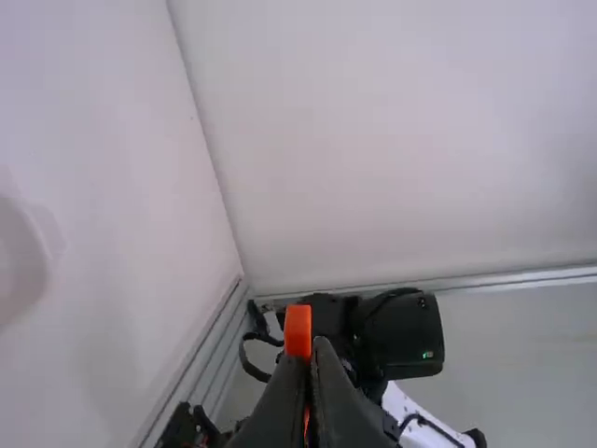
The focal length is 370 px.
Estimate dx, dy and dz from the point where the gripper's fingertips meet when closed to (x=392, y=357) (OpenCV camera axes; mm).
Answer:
(66, 67, 188)

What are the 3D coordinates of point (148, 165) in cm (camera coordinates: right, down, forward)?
(-28.6, -11.2, 65.8)

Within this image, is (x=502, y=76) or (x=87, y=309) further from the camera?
(x=502, y=76)

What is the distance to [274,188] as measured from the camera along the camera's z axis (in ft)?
3.080

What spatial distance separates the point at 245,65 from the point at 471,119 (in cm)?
53.0

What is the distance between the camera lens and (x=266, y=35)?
0.812m

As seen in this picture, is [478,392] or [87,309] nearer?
[87,309]

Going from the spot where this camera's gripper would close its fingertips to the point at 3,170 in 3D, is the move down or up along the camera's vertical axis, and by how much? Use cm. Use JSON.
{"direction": "up", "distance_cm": 9.7}

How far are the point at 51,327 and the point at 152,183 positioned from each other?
311 millimetres

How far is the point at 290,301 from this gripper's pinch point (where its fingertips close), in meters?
0.928

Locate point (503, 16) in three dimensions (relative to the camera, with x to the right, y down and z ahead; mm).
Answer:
(402, -432, 736)

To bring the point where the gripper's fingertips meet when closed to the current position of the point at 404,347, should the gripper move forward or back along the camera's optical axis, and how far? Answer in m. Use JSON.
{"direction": "forward", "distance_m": 0.184}

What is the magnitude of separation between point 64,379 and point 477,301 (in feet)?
2.963

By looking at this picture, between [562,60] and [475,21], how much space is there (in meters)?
0.201

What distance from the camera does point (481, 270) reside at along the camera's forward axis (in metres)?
0.942

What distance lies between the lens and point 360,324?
0.292 metres

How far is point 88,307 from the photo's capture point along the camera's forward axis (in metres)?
0.481

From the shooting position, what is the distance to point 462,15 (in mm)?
745

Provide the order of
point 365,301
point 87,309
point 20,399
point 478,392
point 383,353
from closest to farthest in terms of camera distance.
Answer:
point 383,353
point 365,301
point 20,399
point 87,309
point 478,392

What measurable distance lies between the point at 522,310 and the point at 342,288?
471 mm

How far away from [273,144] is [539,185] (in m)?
0.639

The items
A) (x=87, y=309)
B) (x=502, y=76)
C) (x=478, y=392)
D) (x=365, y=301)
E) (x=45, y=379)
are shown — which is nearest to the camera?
(x=365, y=301)

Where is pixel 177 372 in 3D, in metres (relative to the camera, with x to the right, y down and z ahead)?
(-0.232, 0.262, 0.653)

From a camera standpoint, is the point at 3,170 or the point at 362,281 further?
the point at 362,281

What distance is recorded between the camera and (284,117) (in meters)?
0.871

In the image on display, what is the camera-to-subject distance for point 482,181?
2.828ft

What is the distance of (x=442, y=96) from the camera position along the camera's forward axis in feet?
2.646
